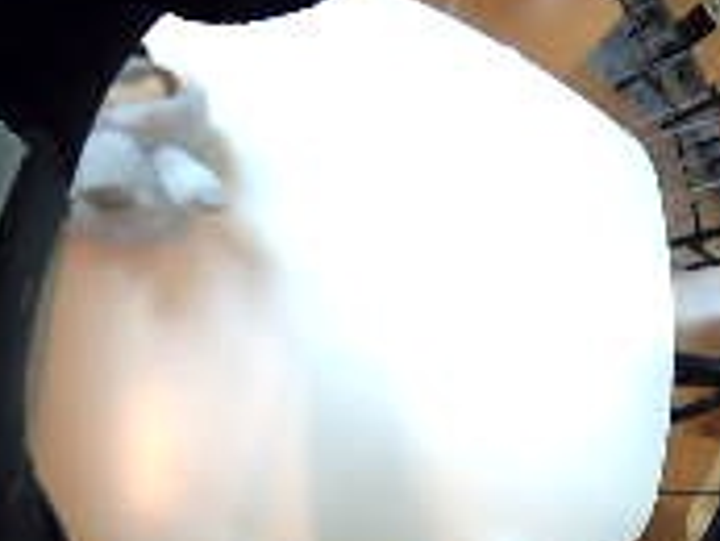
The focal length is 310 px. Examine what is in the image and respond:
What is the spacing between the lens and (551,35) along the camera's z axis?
0.582 m

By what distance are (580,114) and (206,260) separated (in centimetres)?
50.4

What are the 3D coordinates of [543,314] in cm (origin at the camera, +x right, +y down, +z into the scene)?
(17.9, 4.2, 27.4)

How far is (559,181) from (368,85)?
241 millimetres

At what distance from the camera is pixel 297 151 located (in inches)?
9.83

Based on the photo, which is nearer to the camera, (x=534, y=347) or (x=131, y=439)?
(x=131, y=439)

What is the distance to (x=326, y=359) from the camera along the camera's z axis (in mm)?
225

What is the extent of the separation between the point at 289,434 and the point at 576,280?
31.8 cm

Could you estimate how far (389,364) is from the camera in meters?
0.234

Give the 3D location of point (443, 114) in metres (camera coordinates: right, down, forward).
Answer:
(0.081, -0.160, 0.294)

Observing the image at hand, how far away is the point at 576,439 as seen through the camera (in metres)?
0.257

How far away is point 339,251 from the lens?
0.243 metres

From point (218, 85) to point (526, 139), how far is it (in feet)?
1.068

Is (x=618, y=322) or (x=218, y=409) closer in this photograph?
(x=218, y=409)

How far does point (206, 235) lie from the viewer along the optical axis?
0.222 m

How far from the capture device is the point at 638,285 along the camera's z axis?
323 mm

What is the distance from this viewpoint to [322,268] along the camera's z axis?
238 mm

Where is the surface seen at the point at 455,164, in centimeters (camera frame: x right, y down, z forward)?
(9.0, -10.3, 28.5)

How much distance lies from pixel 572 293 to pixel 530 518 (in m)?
0.242

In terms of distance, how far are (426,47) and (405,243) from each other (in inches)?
9.60

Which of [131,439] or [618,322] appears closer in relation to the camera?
[131,439]
